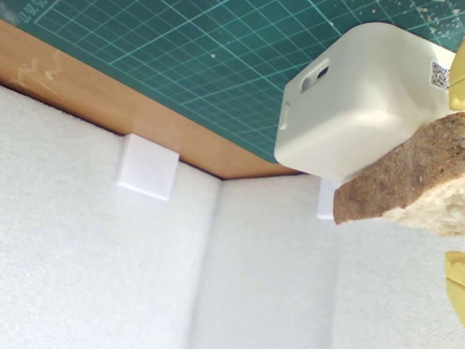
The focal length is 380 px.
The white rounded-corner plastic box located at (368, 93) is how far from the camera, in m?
0.213 meters

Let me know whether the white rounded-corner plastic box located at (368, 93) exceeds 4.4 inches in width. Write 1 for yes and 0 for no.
0

